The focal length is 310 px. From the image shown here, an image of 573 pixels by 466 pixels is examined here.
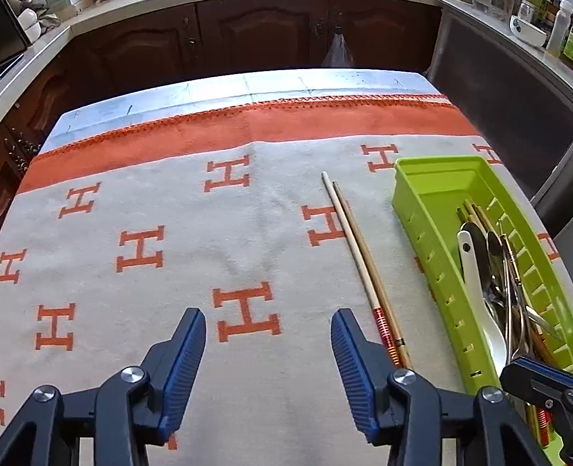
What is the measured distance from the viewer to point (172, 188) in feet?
0.990

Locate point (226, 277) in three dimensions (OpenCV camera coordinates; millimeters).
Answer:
(-48, 36, 246)

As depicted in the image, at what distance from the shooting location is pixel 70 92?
0.601m

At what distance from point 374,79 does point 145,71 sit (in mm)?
642

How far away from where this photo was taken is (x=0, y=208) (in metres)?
0.351

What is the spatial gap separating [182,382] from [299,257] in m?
0.182

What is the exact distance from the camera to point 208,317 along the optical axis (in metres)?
0.225

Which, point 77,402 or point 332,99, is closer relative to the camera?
point 77,402

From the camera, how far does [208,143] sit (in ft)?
1.128

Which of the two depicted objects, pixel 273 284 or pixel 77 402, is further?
pixel 273 284

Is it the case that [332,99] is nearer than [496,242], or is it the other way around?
[496,242]

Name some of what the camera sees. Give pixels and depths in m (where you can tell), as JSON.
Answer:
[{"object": "table cloth", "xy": [165, 300], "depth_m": 0.232}, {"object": "green utensil tray", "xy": [429, 199]}]

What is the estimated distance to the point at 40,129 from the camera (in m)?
0.475

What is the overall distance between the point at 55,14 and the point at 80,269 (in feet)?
3.116

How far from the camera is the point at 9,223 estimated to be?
0.274 metres

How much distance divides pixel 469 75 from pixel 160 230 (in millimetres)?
905

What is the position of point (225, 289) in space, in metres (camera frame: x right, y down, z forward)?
(-0.048, 0.045, 0.240)

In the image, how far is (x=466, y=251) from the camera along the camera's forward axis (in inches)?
9.12
